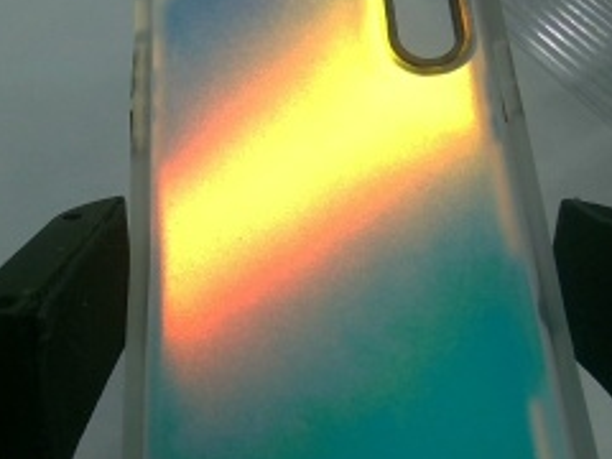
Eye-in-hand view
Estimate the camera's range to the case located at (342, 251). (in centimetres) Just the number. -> 8.8
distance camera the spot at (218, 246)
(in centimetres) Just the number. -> 8.8
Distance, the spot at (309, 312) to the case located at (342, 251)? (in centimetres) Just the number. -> 1.1
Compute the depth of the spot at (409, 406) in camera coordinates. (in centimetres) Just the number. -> 8.1
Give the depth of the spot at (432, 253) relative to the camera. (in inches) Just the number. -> 3.5
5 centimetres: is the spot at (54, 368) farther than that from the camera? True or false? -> True
